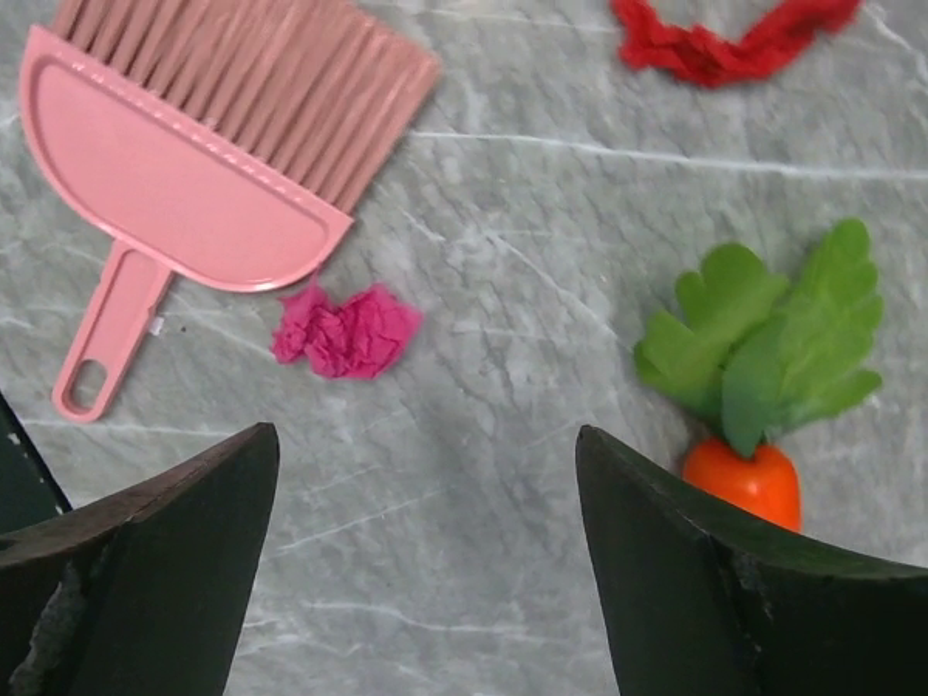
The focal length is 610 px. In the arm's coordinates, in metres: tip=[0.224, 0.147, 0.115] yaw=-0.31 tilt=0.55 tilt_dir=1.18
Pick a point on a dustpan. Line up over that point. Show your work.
Dustpan: at (187, 204)
Where the gripper would land: (422, 331)
Error right in the image ≈ -0.086 m
Error up in the image ≈ 0.051 m
Image right, in the arm's axes = (cos(yaw), sin(yaw)) = (cos(-0.31), sin(-0.31)) = (0.952, -0.305)
Image up, in the arm's axes = (-sin(yaw), cos(yaw)) = (0.305, 0.952)
Move = error right × image right + error up × image up = -0.086 × (0.952, -0.305) + 0.051 × (0.305, 0.952) = (-0.066, 0.075) m
New position = tip + move = (0.224, 0.147) + (-0.066, 0.075) = (0.158, 0.222) m
Distance to move = √((-0.066)² + 0.075²) = 0.100 m
Lined up to begin with (within 0.02 m)? 0.100 ≥ 0.02, so no
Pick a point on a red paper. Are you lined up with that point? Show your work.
Red paper: at (356, 339)
Where the gripper would land: (422, 331)
Error right in the image ≈ -0.026 m
Error up in the image ≈ 0.001 m
Image right, in the arm's axes = (cos(yaw), sin(yaw)) = (cos(-0.31), sin(-0.31)) = (0.952, -0.305)
Image up, in the arm's axes = (-sin(yaw), cos(yaw)) = (0.305, 0.952)
Move = error right × image right + error up × image up = -0.026 × (0.952, -0.305) + 0.001 × (0.305, 0.952) = (-0.024, 0.009) m
New position = tip + move = (0.224, 0.147) + (-0.024, 0.009) = (0.200, 0.156) m
Distance to move = √((-0.024)² + 0.009²) = 0.026 m
Lined up (within 0.02 m)? 0.026 ≥ 0.02, so no
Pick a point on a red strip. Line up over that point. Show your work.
Red strip: at (699, 58)
Where the gripper would land: (422, 331)
Error right in the image ≈ 0.097 m
Error up in the image ≈ 0.100 m
Image right, in the arm's axes = (cos(yaw), sin(yaw)) = (cos(-0.31), sin(-0.31)) = (0.952, -0.305)
Image up, in the arm's axes = (-sin(yaw), cos(yaw)) = (0.305, 0.952)
Move = error right × image right + error up × image up = 0.097 × (0.952, -0.305) + 0.100 × (0.305, 0.952) = (0.123, 0.066) m
New position = tip + move = (0.224, 0.147) + (0.123, 0.066) = (0.347, 0.213) m
Distance to move = √(0.123² + 0.066²) = 0.140 m
Lined up to begin with (within 0.02 m)? 0.140 ≥ 0.02, so no
